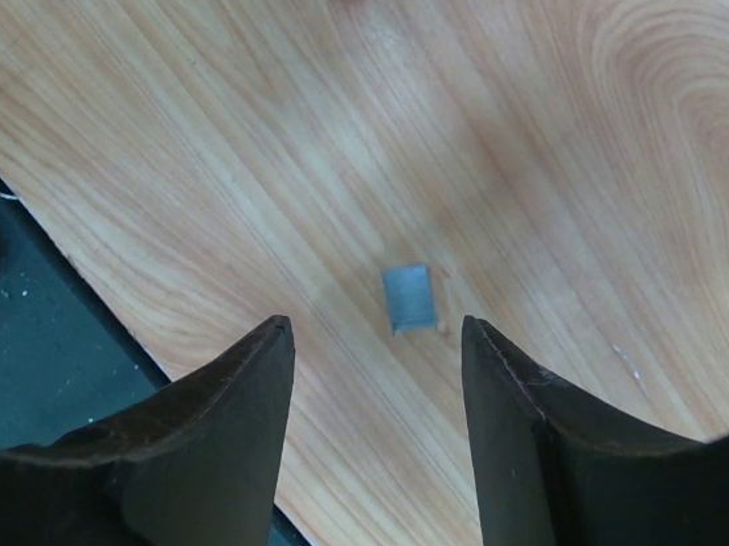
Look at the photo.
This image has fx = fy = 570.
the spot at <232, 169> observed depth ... 160 mm.
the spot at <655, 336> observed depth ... 158 mm.
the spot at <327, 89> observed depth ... 151 mm.
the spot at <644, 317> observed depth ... 157 mm.
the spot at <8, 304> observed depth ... 177 mm.
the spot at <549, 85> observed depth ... 144 mm.
